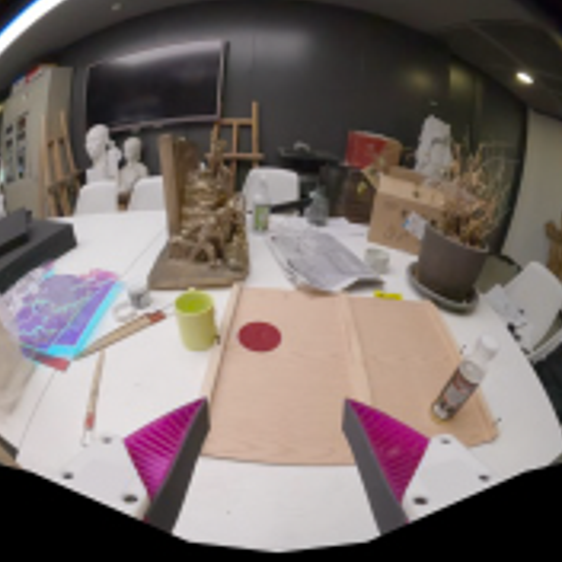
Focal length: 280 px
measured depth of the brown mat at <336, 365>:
52.3 cm
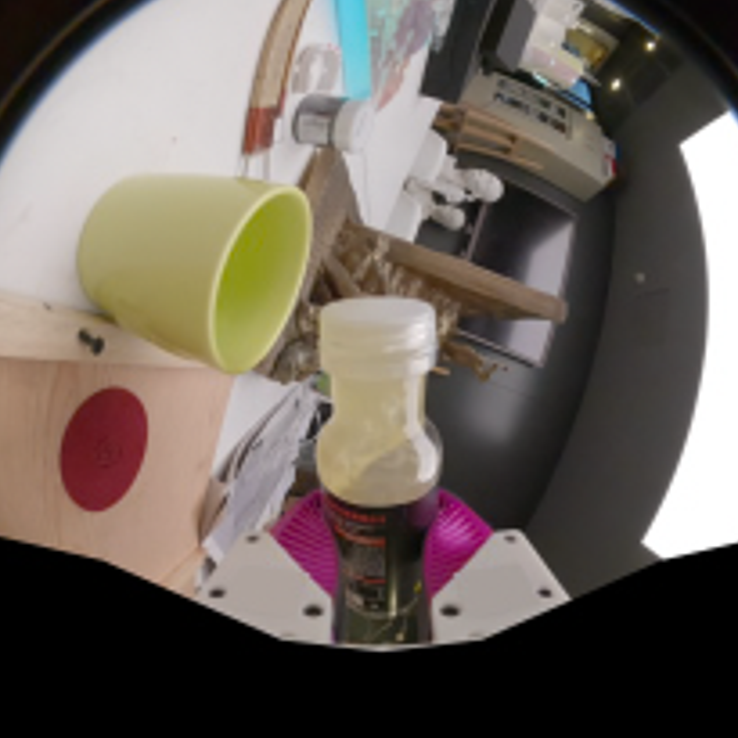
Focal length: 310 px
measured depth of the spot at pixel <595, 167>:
185.6 cm
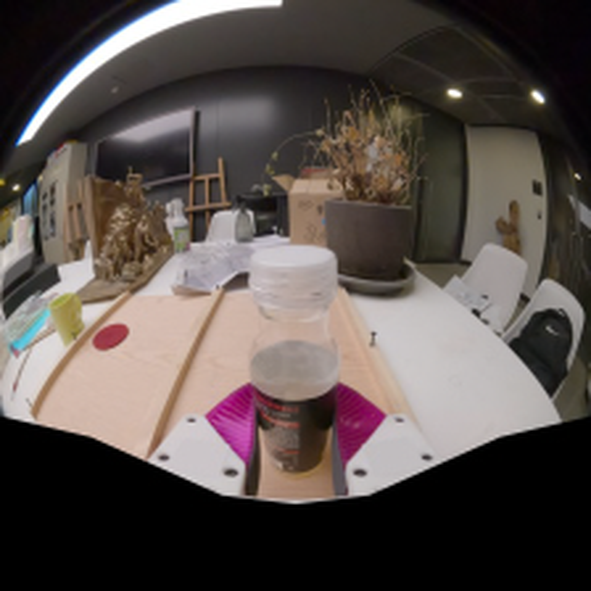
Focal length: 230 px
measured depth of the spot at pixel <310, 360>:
9.6 cm
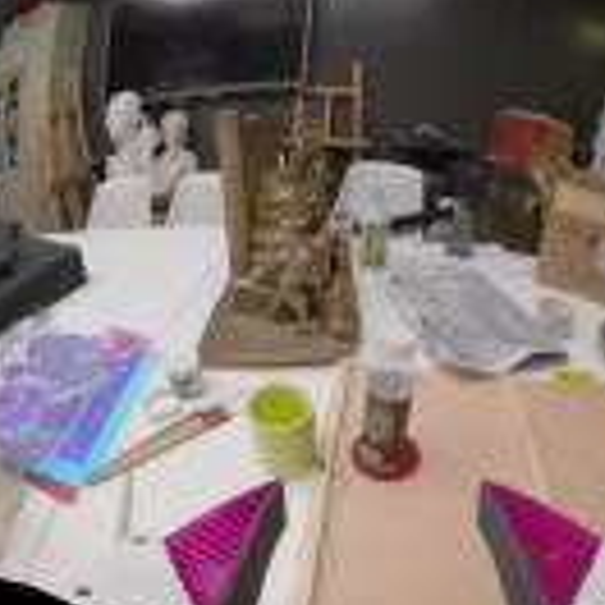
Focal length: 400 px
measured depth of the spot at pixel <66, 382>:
56.8 cm
